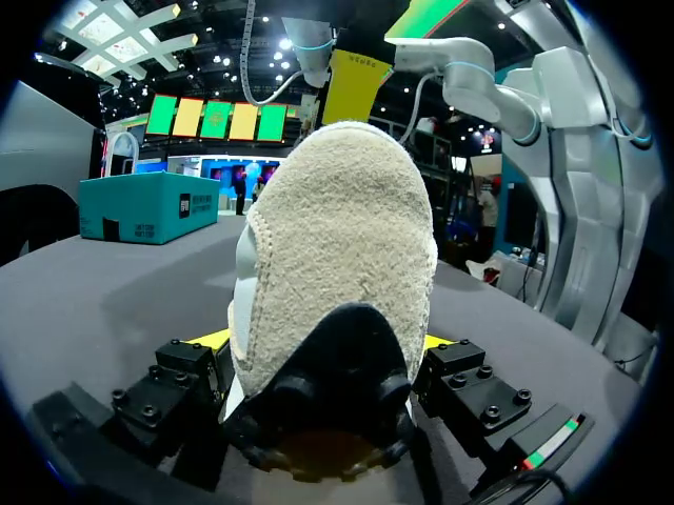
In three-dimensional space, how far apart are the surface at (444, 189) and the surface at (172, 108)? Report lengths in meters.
6.34

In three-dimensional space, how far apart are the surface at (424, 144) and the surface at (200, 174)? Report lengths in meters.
4.69

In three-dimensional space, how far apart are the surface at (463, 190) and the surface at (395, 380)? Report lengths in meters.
3.64

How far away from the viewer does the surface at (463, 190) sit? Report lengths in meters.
2.91

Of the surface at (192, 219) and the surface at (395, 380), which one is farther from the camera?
surface at (192, 219)

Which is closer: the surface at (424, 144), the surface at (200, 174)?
surface at (424, 144)

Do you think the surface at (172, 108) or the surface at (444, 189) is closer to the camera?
surface at (444, 189)

